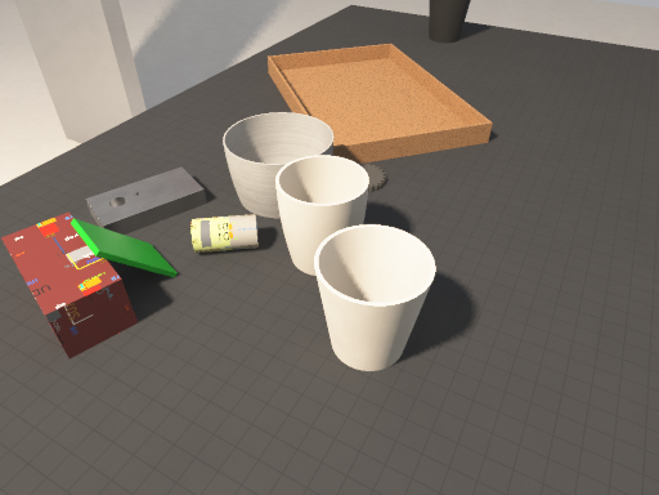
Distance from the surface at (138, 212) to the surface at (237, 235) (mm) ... 116
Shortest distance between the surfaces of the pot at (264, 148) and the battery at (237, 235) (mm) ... 25
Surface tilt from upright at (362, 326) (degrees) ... 8
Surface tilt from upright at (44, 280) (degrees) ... 90
